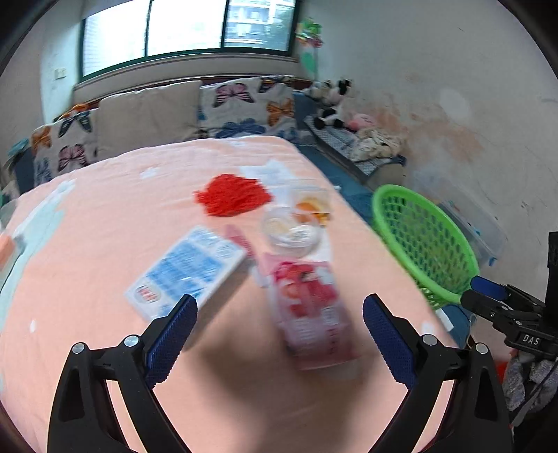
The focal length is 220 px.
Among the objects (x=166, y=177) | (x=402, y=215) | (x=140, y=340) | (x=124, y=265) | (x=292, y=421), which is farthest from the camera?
(x=402, y=215)

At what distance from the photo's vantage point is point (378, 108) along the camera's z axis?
39.04 inches

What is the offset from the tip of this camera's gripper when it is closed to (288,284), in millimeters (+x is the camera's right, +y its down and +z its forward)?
(11, 10, 72)

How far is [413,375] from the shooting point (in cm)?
5.3

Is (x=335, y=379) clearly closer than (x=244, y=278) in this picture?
Yes

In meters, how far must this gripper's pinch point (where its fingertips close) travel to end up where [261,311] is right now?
0.08

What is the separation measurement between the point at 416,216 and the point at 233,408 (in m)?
0.49

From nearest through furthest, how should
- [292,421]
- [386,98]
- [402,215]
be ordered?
[292,421] → [402,215] → [386,98]

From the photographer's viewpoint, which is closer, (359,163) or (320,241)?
(320,241)

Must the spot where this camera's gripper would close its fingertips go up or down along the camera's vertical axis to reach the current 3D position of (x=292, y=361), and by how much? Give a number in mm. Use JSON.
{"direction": "down", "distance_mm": 74}

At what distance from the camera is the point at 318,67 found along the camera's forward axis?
1.26m

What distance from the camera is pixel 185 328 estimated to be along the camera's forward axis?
9.2 cm

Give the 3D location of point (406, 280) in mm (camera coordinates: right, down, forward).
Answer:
(167, 56, 239)

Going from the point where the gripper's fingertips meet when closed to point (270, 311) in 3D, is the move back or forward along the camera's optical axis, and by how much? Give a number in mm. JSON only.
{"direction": "forward", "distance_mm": 69}

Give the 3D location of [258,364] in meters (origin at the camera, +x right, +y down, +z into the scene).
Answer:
(-0.016, 0.109, 0.161)

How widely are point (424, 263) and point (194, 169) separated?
1.803ft

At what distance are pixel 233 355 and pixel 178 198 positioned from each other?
24.5 centimetres

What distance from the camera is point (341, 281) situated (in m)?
0.23

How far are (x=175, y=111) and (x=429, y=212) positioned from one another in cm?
111.6

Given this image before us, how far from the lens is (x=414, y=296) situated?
22.3cm

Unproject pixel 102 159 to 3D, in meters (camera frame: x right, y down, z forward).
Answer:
(-0.907, -0.403, 0.775)

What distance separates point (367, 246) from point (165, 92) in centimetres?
112.0

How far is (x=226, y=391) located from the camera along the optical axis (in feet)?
0.46

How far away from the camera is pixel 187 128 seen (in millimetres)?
913

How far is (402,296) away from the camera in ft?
0.73

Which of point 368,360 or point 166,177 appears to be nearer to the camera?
point 368,360

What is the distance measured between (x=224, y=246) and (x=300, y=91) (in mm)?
1397
